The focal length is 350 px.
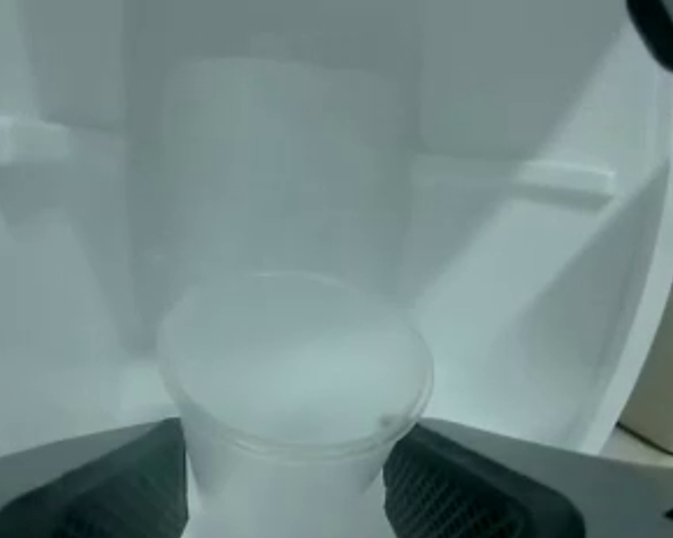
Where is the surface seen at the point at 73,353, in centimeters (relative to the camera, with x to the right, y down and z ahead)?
(-16.2, 5.5, 17.9)

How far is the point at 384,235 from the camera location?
0.259m

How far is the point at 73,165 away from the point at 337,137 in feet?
0.534

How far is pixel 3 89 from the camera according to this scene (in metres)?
0.124

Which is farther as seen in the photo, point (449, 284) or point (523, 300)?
point (449, 284)

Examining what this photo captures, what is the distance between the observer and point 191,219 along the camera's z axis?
0.201 metres

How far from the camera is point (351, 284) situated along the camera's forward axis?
262 mm

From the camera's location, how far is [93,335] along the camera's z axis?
18.4 centimetres

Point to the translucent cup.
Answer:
(291, 406)

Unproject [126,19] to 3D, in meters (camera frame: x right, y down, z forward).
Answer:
(-0.113, -0.140, 0.146)

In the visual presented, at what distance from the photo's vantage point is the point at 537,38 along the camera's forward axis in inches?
6.81

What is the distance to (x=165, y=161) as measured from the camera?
18.3cm

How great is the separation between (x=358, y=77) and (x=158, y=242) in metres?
0.168

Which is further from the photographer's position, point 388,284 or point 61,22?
point 388,284

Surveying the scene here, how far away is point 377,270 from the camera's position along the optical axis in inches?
10.48

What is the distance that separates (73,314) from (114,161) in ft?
0.314

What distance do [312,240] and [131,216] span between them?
11.9 centimetres

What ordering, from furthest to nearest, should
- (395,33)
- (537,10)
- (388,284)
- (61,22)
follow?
(388,284)
(395,33)
(537,10)
(61,22)
